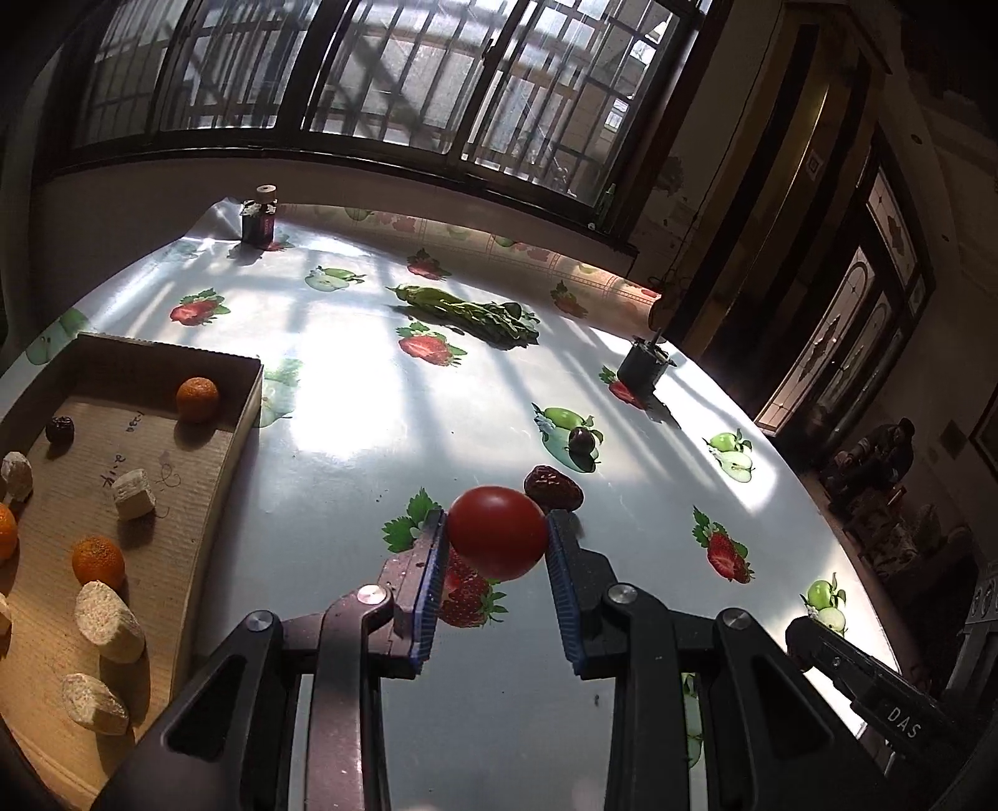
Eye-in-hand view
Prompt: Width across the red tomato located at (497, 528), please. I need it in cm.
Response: Roughly 3.1 cm.

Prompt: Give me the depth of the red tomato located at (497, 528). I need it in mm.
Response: The camera is 106 mm from the red tomato located at (497, 528).

